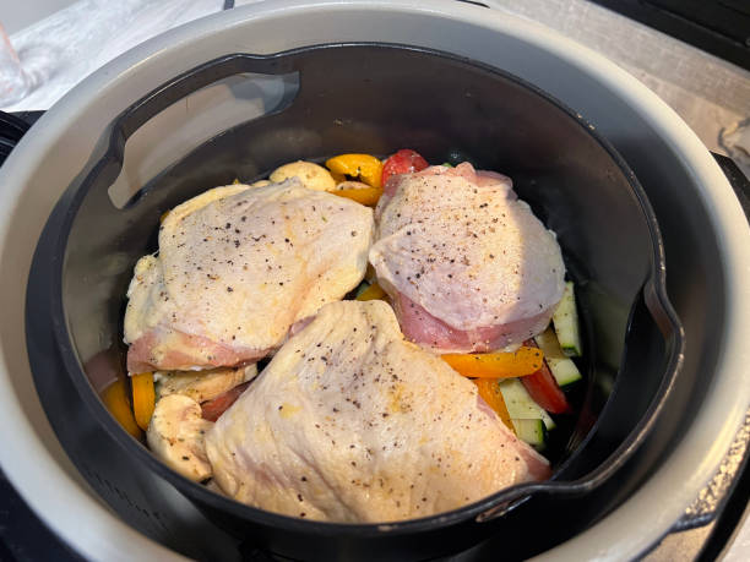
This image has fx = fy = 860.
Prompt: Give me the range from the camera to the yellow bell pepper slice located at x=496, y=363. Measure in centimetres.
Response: 37.7 cm

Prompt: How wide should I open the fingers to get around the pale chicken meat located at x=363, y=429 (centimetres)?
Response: 8.6 cm

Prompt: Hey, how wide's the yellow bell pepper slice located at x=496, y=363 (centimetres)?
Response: 1.1 cm

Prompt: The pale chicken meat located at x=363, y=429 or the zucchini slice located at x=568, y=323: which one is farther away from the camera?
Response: the zucchini slice

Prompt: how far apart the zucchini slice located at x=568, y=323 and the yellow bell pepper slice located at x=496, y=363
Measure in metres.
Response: 0.045 m

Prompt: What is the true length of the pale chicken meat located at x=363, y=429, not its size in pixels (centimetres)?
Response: 12.9 cm

